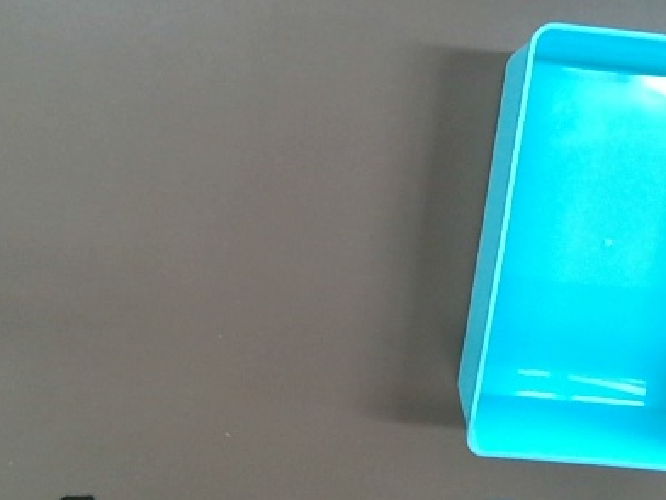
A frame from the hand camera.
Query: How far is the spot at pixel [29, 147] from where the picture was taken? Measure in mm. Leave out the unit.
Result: 561
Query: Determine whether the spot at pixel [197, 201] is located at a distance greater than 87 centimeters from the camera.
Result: no
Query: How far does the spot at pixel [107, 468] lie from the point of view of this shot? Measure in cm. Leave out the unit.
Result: 61.8
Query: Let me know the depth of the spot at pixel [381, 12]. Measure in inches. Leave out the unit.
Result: 21.2
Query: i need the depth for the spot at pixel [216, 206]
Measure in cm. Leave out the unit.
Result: 56.9
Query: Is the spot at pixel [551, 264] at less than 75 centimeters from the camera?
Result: yes
